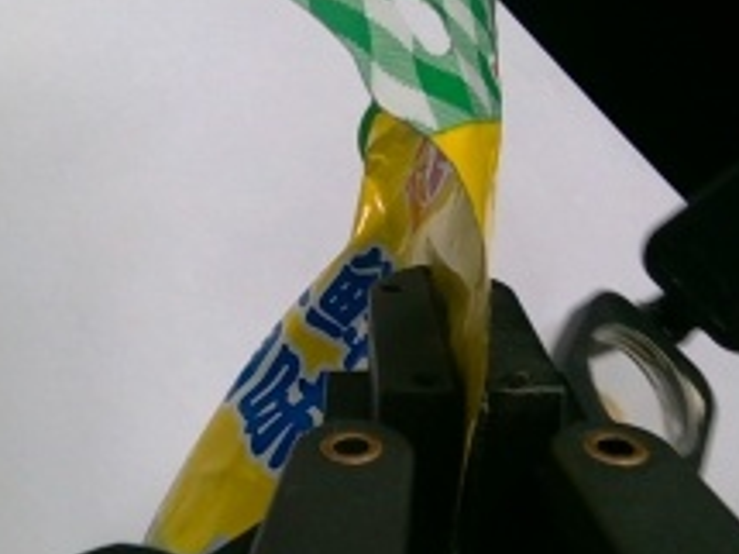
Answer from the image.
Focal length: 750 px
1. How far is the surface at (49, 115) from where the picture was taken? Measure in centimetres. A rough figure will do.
32
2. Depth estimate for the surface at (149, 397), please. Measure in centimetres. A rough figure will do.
28
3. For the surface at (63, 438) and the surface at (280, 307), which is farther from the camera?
surface at (280, 307)
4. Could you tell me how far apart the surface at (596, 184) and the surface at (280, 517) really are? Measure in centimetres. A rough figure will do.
48
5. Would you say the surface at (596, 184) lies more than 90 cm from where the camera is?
no
